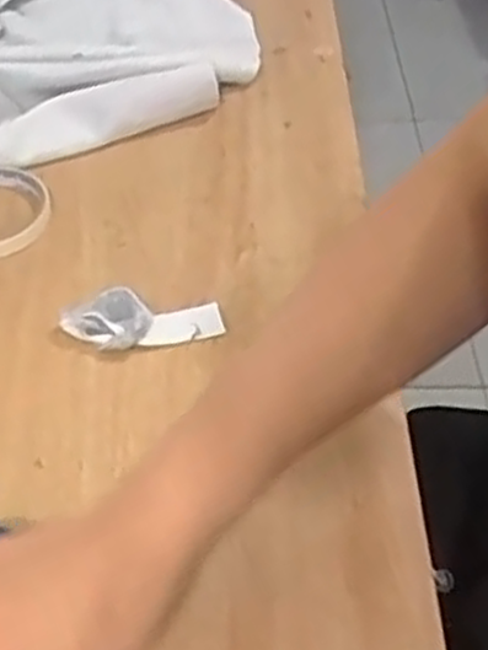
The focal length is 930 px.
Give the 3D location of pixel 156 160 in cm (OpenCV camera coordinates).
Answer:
(-6.6, -12.4, 69.5)

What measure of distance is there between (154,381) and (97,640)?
246mm

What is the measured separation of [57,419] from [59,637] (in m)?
0.227

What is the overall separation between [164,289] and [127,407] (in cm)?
10.3

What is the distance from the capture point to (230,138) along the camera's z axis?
709 mm

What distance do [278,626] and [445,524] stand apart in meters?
0.126

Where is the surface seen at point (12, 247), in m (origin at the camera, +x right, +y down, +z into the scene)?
(-0.158, -0.053, 0.626)

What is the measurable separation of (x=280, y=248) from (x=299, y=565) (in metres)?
0.234

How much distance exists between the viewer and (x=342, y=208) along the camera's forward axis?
65.0 cm

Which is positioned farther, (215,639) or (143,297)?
(143,297)

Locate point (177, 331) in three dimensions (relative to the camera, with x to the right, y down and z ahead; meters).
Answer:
(-0.041, 0.004, 0.567)

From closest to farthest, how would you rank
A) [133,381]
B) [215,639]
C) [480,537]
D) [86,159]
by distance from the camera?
[215,639], [480,537], [133,381], [86,159]

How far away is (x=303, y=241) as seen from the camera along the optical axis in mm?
625

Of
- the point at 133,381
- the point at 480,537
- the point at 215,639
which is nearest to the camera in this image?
the point at 215,639

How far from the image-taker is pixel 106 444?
51.0 cm

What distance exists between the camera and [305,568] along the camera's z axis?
463 mm

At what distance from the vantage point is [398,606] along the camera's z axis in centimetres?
45.2

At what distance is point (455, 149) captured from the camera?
404 mm

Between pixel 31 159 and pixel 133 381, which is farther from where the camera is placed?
pixel 31 159

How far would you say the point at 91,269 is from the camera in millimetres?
617

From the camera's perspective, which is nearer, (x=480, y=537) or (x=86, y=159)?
(x=480, y=537)

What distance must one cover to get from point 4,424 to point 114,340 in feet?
0.268

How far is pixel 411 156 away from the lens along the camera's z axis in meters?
2.143
